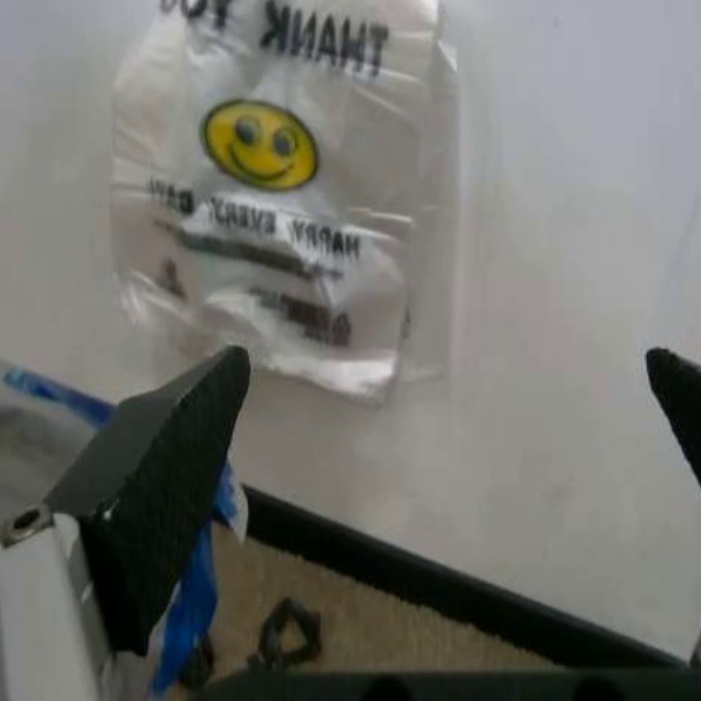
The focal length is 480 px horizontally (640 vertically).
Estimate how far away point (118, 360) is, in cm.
60.9
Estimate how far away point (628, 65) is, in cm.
39.5
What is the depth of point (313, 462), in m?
0.567
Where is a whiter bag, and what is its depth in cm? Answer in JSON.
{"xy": [272, 115], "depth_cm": 46.6}
